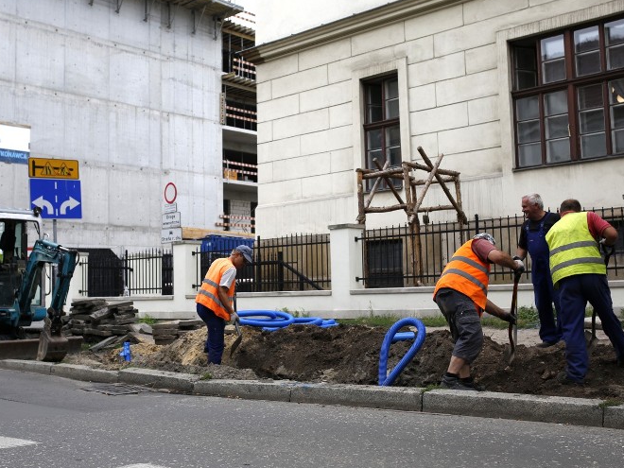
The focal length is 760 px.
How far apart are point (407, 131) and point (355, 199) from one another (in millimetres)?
2041

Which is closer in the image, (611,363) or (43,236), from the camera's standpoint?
(611,363)

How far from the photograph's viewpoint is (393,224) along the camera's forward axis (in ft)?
57.1

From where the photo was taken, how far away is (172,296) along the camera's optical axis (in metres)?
19.1

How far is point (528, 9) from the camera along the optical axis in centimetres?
1587

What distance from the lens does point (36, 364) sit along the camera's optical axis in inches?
451

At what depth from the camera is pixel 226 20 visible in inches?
1789

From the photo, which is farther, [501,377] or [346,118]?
[346,118]

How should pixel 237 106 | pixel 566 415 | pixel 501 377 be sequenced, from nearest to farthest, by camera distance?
pixel 566 415 < pixel 501 377 < pixel 237 106

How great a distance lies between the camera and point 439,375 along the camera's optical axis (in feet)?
26.3

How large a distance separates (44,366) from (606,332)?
26.3 feet

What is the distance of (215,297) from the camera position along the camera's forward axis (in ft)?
30.6

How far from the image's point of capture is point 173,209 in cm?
1813

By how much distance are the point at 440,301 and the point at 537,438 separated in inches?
72.1

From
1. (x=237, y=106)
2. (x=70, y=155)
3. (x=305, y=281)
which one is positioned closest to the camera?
(x=305, y=281)

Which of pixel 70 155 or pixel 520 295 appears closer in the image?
pixel 520 295

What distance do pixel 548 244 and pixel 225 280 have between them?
12.8 feet

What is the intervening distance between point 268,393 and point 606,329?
137 inches

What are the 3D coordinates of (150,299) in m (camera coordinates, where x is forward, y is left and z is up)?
(19.52, 4.11, -1.66)

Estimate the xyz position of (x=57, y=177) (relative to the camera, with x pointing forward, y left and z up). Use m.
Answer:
(14.42, 4.80, 1.07)

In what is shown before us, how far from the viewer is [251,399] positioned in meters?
8.29

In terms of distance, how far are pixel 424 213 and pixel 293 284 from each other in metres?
3.40

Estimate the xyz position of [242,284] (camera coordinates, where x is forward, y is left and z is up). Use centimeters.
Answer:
(1831, 166, -120)
